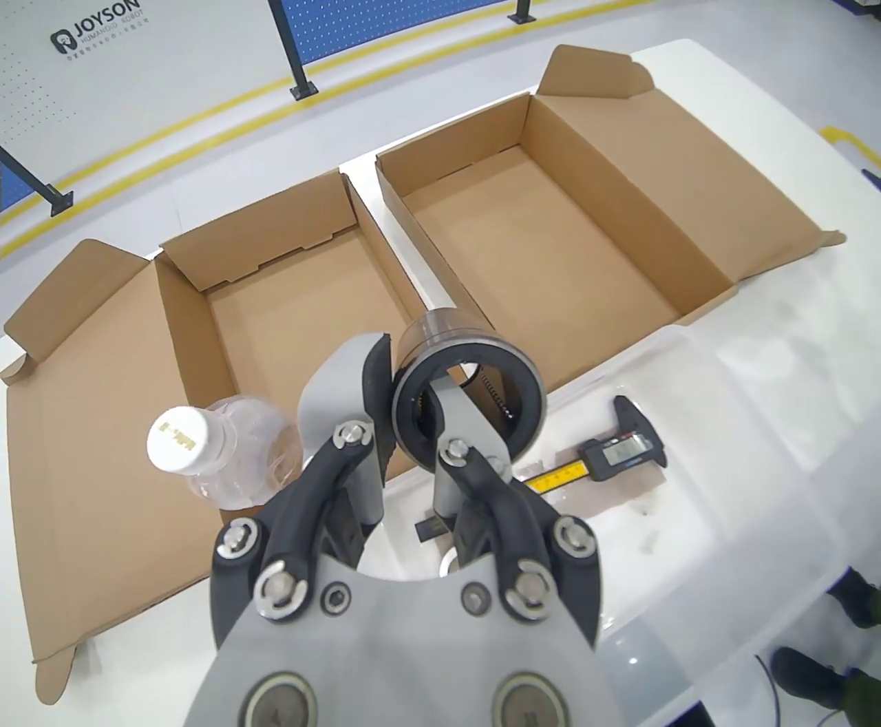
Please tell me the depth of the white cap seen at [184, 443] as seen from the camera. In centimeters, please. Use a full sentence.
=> The white cap seen at [184, 443] sits 14.2 cm from the camera.
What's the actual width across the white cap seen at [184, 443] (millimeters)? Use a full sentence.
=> A gripper closing on the white cap seen at [184, 443] needs an opening of about 33 mm.
